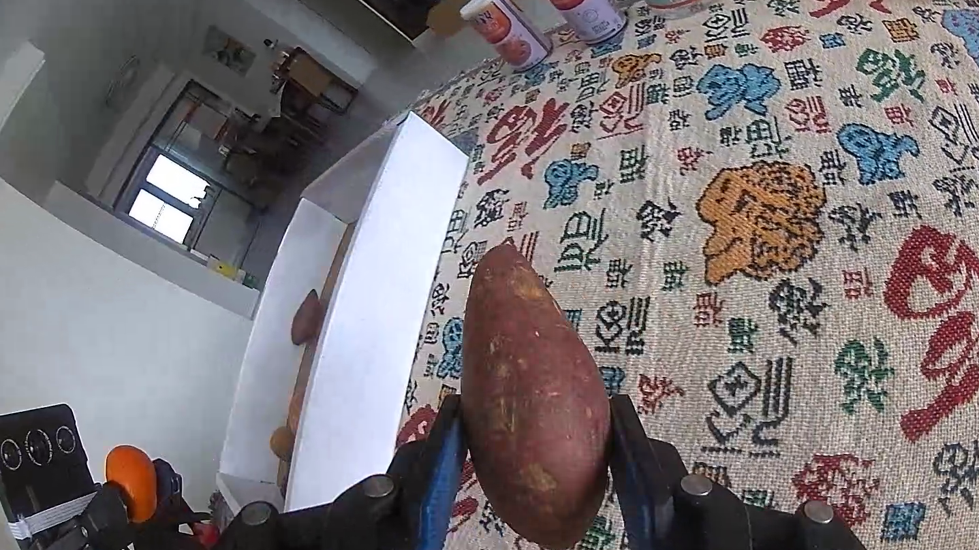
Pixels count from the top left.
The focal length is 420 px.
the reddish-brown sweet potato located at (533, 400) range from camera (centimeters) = 9.7
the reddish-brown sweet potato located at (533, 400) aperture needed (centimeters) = 3.7
